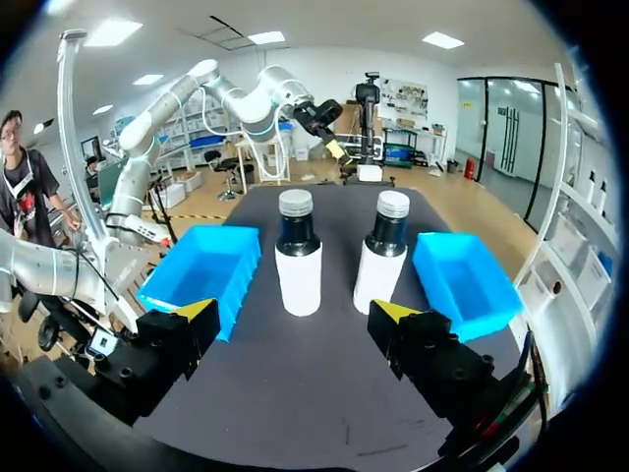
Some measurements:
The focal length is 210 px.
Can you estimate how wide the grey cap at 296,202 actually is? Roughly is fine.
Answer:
About 4 cm across.
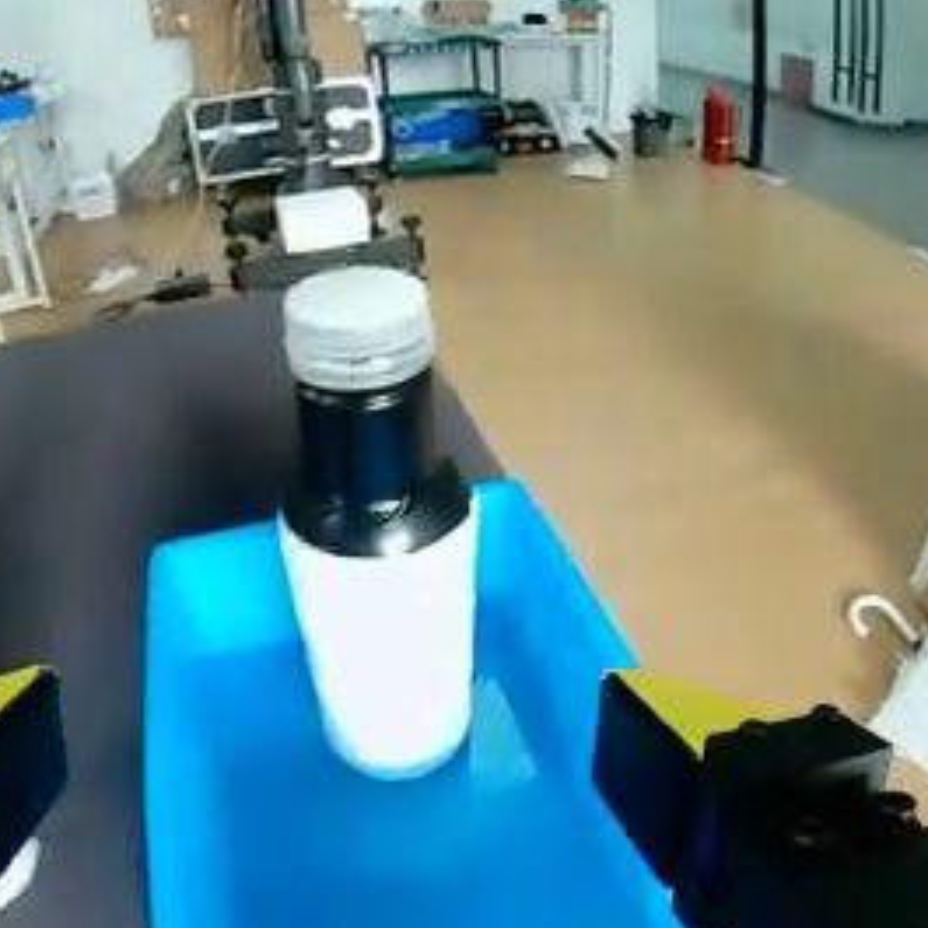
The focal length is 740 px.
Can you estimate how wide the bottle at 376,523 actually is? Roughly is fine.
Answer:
About 6 cm across.
